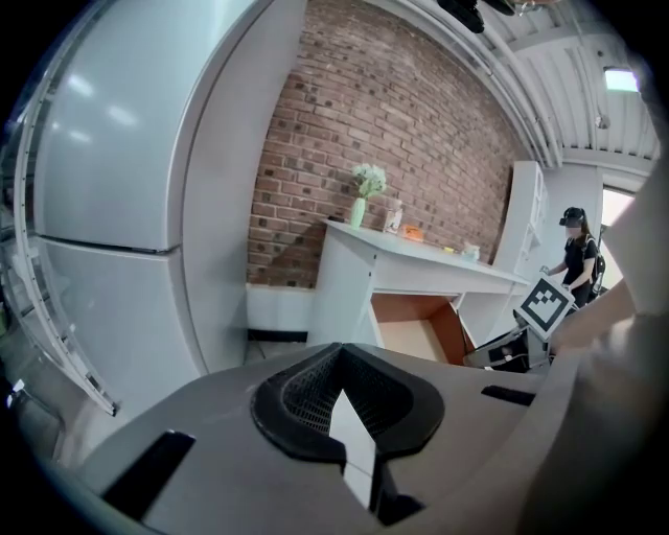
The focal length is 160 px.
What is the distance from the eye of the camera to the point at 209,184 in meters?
0.22

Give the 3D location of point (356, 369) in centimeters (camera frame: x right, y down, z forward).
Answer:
(1.1, 6.3, 8.7)

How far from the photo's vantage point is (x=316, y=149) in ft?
2.07

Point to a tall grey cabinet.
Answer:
(104,209)

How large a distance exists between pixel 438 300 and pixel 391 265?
0.726 feet

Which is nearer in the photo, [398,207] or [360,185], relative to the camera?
[360,185]

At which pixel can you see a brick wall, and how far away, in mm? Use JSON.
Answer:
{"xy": [396, 135], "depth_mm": 686}

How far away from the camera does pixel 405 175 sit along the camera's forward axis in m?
0.78

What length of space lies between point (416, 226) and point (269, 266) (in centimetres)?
88.8

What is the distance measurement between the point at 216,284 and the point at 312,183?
583 millimetres

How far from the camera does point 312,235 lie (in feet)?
2.53

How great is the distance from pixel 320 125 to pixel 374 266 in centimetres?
75.0

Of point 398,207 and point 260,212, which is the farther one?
point 398,207

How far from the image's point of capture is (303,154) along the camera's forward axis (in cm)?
62.4

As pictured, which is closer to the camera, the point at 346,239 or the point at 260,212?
the point at 346,239

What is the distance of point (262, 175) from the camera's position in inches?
24.03

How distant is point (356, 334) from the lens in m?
0.31

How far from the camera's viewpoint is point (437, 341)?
1.341 ft

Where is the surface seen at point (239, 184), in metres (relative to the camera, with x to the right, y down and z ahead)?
(-0.288, -0.242, 0.389)
